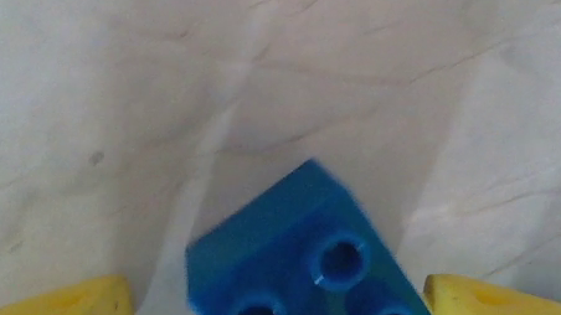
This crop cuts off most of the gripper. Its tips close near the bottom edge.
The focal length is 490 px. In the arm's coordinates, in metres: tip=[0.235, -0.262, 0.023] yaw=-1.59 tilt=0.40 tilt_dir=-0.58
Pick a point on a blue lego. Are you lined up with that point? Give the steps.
Blue lego: pixel (296, 283)
Spot straight below the gripper: (274, 301)
Offset right in the picture: about 0.000 m
Offset up in the picture: about 0.010 m
Picture right, in the arm's axes = (cos(yaw), sin(yaw)) = (cos(-1.59), sin(-1.59)) = (-0.019, -1.000)
Picture up, in the arm's axes = (-sin(yaw), cos(yaw)) = (1.000, -0.019)
Move = offset right * picture right + offset up * picture up = 0.000 * (-0.019, -1.000) + 0.010 * (1.000, -0.019) = (0.010, 0.000) m
Goal = tip + move = (0.235, -0.262) + (0.010, 0.000) = (0.245, -0.262) m
Length of the move = sqrt(0.010^2 + 0.000^2) = 0.010 m
Lined up (within 0.02 m)? 0.010 < 0.02, so yes
